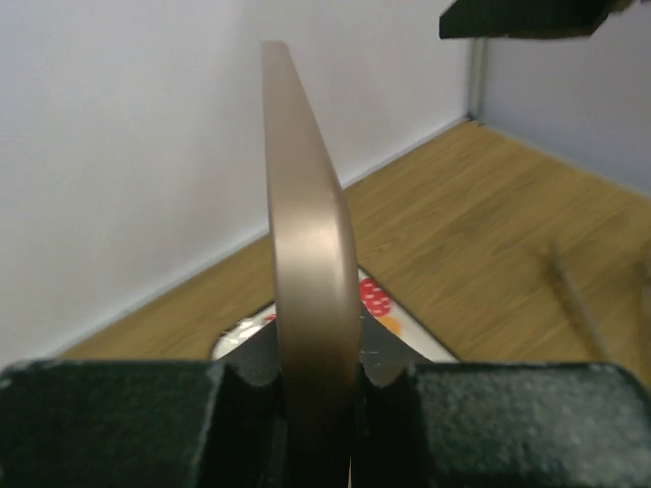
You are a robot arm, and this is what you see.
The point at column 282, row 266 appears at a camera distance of 6 cm.
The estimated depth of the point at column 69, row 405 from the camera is 3 cm.
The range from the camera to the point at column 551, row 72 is 73 cm.
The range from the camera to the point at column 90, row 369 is 4 cm.
